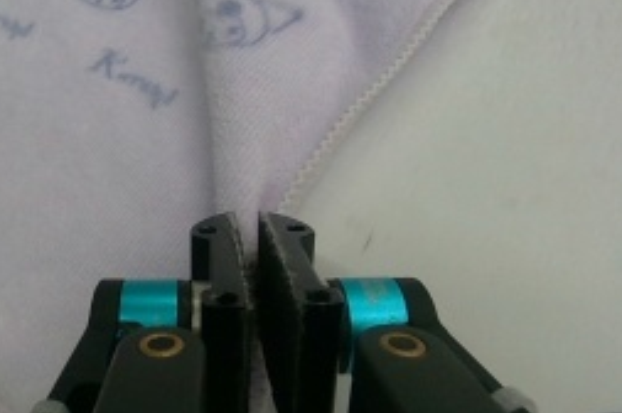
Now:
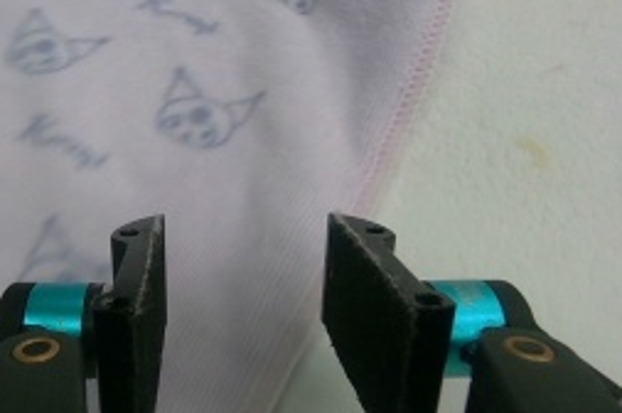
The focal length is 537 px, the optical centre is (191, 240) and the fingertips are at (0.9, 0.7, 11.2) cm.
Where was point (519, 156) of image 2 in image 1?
out of view
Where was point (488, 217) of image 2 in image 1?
[592, 75]
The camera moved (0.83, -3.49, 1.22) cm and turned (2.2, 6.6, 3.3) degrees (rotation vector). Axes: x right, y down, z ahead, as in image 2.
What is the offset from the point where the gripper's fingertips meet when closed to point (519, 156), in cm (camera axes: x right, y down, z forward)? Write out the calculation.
Same point in image 1: out of view, so can't triangulate
Depth ≈ 13.8 cm
Right of the camera = (x - centre x) * depth / focal length = (519 - 191) * 13.8 / 537 = 8.4 cm
Down from the camera = (y - centre y) * depth / focal length = (156 - 240) * 13.8 / 537 = -2.2 cm
From the fingertips = (right, down, depth) - fingertips = (8.4, -2.2, 13.8) - (0.9, 0.7, 11.2) = (7.5, -2.9, 2.6) cm
Between the fingers? no
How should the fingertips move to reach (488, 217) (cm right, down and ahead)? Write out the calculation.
Same point in image 1: (592, 75)
Lens distortion: small
Corrected for the turn = (592, 75) rotated by (-2.2, -6.6, -3.3) degrees = (491, 89)
Shift in y = 89 - 217 = -128 px
Pixels from centre = 89 - 240 = -151 px
Depth = (focal length * move down - pixels from centre * move ahead) / shift = (537 * (-3.49) - (-151) * 1.22) / (-128) = (-1874.13 - (-184.22)) / (-128) = -1689.91 / (-128) = 13.2 cm
Right of the camera = (x - centre x) * depth / focal length = (488 - 191) * 13.2 / 537 = 7.3 cm
Down from the camera = (y - centre y) * depth / focal length = (217 - 240) * 13.2 / 537 = -0.6 cm
From the fingertips = (right, down, depth) - fingertips = (7.3, -0.6, 13.2) - (0.9, 0.7, 11.2) = (6.4, -1.3, 2.0) cm
Between the fingers? no
